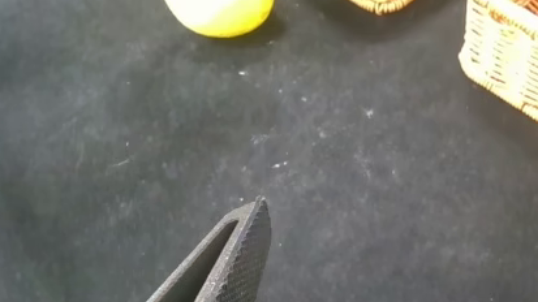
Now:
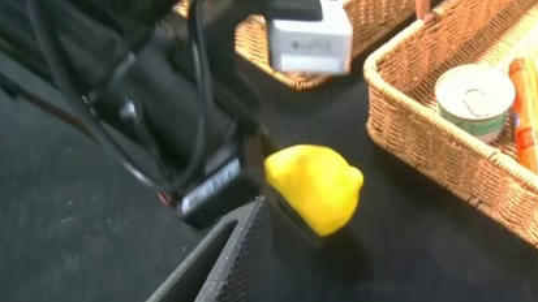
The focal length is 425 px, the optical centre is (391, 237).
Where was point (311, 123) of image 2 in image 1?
[392, 53]
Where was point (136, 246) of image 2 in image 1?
[191, 194]
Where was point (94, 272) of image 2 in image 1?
[147, 221]
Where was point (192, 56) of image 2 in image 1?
out of view
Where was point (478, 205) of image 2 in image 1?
out of view
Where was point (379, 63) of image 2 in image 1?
out of view
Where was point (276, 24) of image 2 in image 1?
out of view
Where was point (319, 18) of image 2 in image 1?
out of view
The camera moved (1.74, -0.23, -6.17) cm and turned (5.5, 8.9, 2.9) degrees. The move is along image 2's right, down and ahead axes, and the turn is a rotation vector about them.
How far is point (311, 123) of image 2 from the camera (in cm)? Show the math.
Same point in image 1: (392, 53)
Lens distortion: small
With the camera's turn undone = (392, 53) rotated by (-5.5, -8.9, -2.9) degrees = (318, 99)
Parallax in y = 99 - 123 = -24 px
Pixels from centre = 99 - 237 = -138 px
Depth = (focal length * move down - pixels from centre * move ahead) / parallax = (425 * (-0.23) - (-138) * (-6.17)) / (-24) = (-97.75 - 851.46) / (-24) = -949.21 / (-24) = 39.6 cm
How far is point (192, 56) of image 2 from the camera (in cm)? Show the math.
Same point in image 1: out of view, so can't triangulate
Estimated depth ~ 20.3 cm
